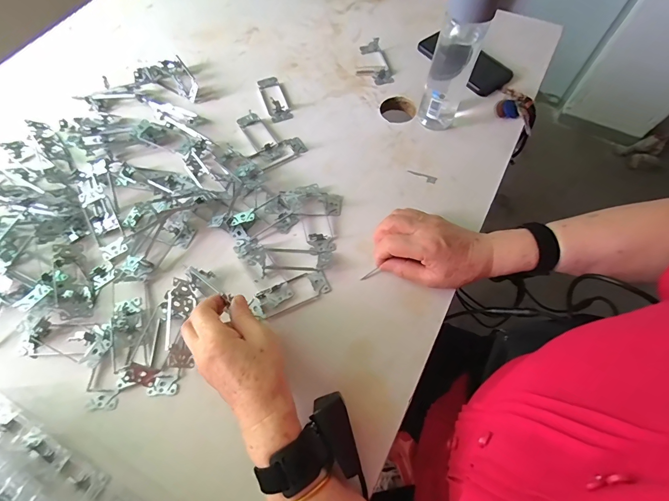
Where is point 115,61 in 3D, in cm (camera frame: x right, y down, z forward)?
(-38.6, -33.4, 60.6)

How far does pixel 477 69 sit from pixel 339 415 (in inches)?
22.54

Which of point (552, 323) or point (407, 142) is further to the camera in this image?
point (407, 142)

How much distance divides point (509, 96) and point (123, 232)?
0.620 m

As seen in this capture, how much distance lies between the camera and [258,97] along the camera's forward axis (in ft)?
1.921

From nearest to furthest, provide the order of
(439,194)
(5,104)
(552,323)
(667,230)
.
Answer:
(667,230), (552,323), (439,194), (5,104)

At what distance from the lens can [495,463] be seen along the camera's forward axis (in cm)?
24.5

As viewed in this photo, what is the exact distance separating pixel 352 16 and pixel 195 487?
77.8 cm

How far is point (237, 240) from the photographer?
0.465 metres

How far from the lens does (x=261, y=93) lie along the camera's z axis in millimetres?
588

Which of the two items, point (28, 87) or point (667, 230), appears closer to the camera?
point (667, 230)

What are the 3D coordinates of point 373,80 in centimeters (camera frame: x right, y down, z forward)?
(6.6, -29.1, 58.8)

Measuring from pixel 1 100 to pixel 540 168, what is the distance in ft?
5.247

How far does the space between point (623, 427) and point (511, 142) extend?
1.423 feet

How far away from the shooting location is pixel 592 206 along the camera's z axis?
4.389 feet

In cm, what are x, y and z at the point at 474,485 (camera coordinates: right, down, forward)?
(10.1, 17.0, 24.9)

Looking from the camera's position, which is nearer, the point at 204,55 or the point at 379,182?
the point at 379,182

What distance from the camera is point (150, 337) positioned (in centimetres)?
41.4

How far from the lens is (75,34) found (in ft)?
2.153

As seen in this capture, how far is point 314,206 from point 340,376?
227mm

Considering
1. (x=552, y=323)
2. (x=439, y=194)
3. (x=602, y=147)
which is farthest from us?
(x=602, y=147)

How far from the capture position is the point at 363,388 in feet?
1.290

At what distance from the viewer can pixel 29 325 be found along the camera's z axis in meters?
0.399
